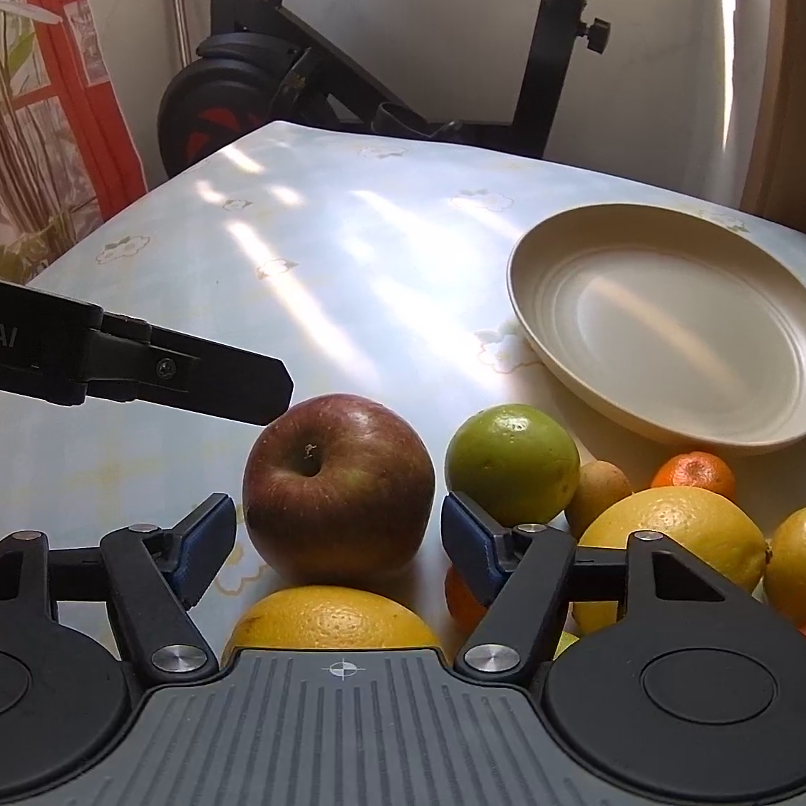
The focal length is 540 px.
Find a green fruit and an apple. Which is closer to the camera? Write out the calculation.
Green fruit: pixel (513, 460), depth ≈ 16.4 cm
Apple: pixel (339, 479), depth ≈ 13.0 cm
Compare the depths: 13.0 < 16.4
Closer: apple
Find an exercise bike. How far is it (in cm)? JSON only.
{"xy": [264, 68], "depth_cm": 83.5}
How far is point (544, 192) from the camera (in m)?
0.376
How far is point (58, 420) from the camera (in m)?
0.265
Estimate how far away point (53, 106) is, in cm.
62.3
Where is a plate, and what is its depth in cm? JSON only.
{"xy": [655, 312], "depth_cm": 25.5}
